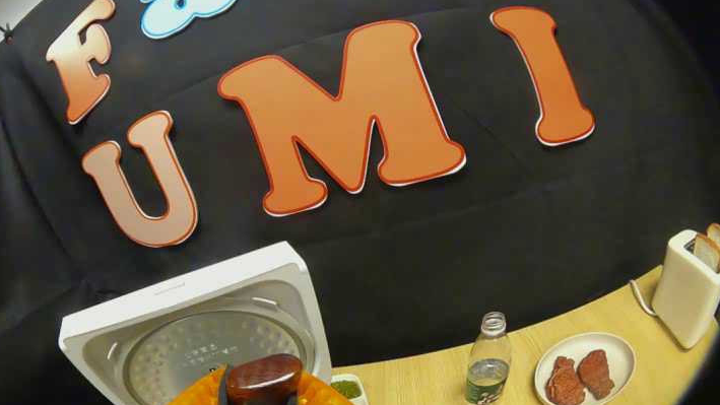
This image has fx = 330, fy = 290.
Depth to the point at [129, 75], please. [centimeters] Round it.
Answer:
I'd estimate 50 cm.
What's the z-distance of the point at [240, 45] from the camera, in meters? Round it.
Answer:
Roughly 0.49 m from the viewpoint.
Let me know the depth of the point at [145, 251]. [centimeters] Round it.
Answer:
61 cm or so.
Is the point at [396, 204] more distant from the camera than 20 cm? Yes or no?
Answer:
Yes
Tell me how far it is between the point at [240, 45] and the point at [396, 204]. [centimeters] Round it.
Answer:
Around 42 cm, point to point.
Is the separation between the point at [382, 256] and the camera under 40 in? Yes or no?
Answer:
Yes
